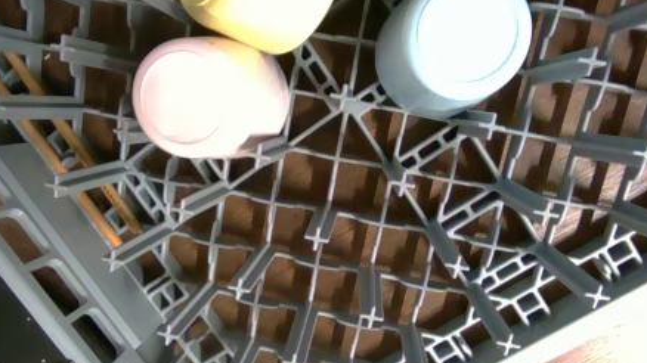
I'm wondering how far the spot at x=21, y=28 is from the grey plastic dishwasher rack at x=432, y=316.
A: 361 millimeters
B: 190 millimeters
A
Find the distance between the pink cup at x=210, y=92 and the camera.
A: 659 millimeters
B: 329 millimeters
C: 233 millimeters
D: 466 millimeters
C
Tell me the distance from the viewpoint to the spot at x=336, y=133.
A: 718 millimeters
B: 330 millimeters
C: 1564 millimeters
B
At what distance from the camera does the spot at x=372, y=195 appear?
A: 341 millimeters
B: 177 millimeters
A
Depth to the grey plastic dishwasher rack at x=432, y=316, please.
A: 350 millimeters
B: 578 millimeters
A
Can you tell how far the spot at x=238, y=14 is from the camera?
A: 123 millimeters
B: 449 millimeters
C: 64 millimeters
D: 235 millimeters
D
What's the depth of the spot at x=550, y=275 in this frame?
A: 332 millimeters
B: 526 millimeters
A
